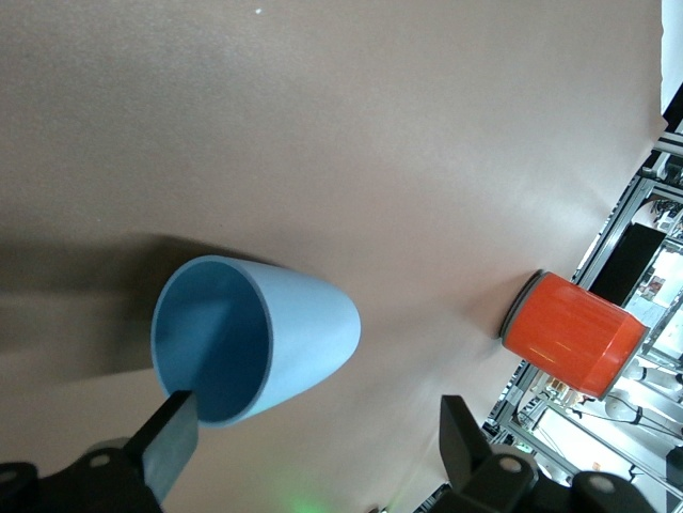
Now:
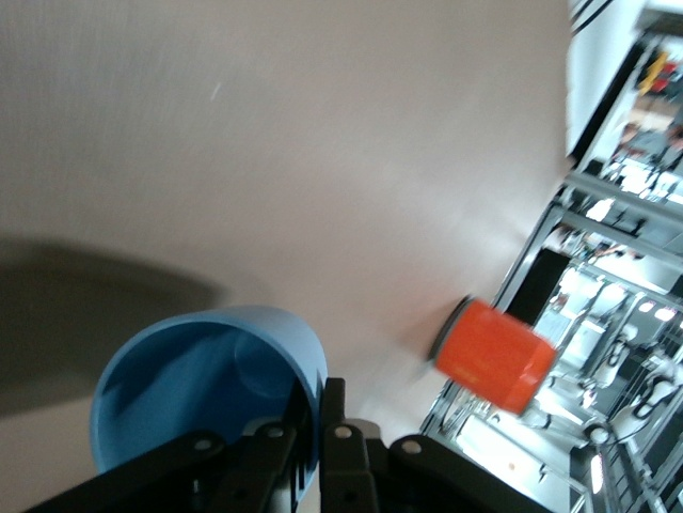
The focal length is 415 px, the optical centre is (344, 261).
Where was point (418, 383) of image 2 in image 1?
[487, 362]
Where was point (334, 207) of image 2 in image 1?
[385, 153]
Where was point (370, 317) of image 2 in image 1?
[431, 281]
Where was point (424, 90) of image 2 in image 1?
[480, 24]
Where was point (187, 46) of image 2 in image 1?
out of view
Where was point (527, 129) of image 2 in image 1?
[608, 79]
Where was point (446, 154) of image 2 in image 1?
[510, 102]
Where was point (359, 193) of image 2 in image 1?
[412, 140]
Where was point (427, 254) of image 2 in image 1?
[492, 217]
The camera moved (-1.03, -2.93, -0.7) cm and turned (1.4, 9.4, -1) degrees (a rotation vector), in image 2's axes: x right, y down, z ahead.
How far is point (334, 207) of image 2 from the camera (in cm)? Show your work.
Same point in image 1: (385, 153)
Lens distortion: small
With the camera's turn undone = (385, 153) rotated by (-1.4, -9.4, 1) degrees = (318, 164)
Disparity in y = 164 - 207 = -43 px
Pixels from centre = 164 - 261 = -97 px
Depth = (focal length * move down - pixels from centre * move ahead) / disparity = (415 * (-2.93) - (-97) * (-0.7)) / (-43) = (-1215.95 - 67.9) / (-43) = -1283.85 / (-43) = 29.9 cm
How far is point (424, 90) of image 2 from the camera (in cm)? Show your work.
Same point in image 1: (480, 24)
Lens distortion: small
With the camera's turn undone = (480, 24) rotated by (-1.4, -9.4, 1) degrees = (410, 48)
Disparity in y = 48 - 90 = -42 px
Pixels from centre = 48 - 261 = -213 px
Depth = (focal length * move down - pixels from centre * move ahead) / disparity = (415 * (-2.93) - (-213) * (-0.7)) / (-42) = (-1215.95 - 149.1) / (-42) = -1365.05 / (-42) = 32.5 cm
